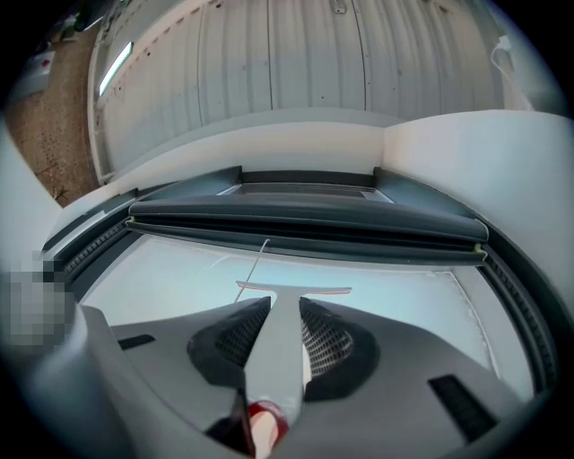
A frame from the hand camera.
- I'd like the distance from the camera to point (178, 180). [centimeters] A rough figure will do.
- 103 cm
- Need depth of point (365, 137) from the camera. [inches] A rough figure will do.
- 24 in
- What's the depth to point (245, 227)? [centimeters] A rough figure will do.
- 18 cm
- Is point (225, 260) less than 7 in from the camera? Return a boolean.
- False
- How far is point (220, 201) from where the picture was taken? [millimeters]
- 192 mm
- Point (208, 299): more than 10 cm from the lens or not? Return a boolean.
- True
